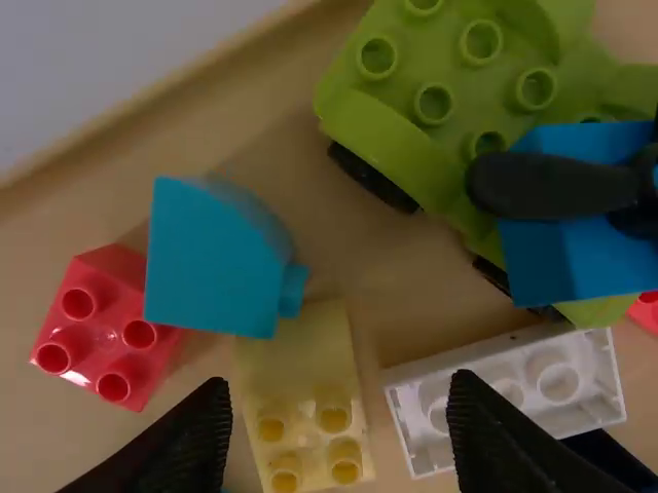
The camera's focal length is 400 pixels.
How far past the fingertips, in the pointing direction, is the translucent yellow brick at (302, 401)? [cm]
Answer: About 0.9 cm
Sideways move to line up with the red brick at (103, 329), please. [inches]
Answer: 2.4 in to the left
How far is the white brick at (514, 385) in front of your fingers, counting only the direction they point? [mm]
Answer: About 18 mm
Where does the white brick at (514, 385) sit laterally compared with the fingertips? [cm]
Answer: 5.1 cm to the right
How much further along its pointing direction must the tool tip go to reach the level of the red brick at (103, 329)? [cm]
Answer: About 1.4 cm
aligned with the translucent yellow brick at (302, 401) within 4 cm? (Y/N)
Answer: Y
